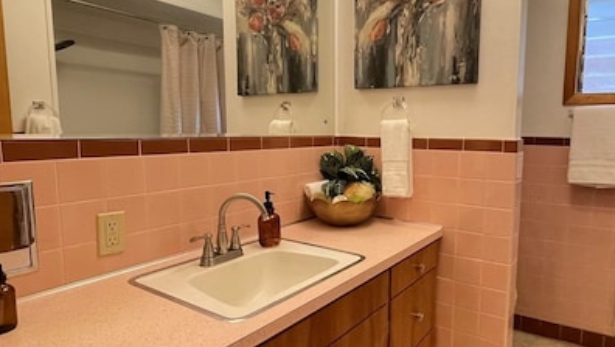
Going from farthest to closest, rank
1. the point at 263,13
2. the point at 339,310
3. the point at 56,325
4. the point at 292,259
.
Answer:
the point at 263,13, the point at 292,259, the point at 339,310, the point at 56,325

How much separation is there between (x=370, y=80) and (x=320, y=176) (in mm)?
488

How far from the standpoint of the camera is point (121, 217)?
3.71ft

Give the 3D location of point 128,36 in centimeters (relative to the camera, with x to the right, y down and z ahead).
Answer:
(-48, -38, 114)

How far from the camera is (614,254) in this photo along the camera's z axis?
71.2 inches

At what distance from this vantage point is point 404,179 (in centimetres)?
156

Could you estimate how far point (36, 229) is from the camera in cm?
100

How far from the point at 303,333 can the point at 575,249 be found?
1813mm

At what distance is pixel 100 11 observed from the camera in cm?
110

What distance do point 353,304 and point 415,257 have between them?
415 mm

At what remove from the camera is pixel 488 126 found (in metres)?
1.41

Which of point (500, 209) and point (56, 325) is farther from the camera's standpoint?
point (500, 209)

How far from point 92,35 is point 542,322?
2.50 m

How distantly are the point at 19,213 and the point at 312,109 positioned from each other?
42.8 inches

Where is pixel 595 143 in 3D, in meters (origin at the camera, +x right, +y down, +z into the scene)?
(1.48, -0.15, 1.74)

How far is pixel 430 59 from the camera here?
1.51 meters

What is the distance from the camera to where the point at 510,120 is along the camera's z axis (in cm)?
135

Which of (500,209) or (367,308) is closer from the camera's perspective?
(367,308)

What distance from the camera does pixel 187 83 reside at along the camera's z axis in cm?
129

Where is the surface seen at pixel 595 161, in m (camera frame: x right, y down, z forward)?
(1.48, -0.06, 1.75)

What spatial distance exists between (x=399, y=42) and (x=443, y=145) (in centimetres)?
47

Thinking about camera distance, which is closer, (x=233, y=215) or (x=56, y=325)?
(x=56, y=325)

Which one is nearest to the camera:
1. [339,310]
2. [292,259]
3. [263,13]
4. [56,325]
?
[56,325]
